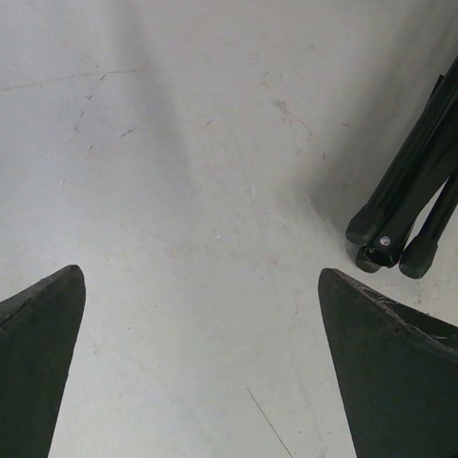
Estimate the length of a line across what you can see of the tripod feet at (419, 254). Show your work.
True size ~ 2.8 cm
Opposite edges: (408, 277), (428, 237)
Apparent size = sqrt((428 - 408)**2 + (277 - 237)**2) = 45 px
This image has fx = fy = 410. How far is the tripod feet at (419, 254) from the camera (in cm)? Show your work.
Depth = focal length * true size / apparent size = 410 * 2.8 / 45 = 25.5 cm
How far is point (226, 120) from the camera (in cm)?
30.8
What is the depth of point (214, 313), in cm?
26.4
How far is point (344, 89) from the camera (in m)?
0.342
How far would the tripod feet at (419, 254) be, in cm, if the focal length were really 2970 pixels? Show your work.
Depth = focal length * true size / apparent size = 2970 * 2.8 / 45 = 184.8 cm
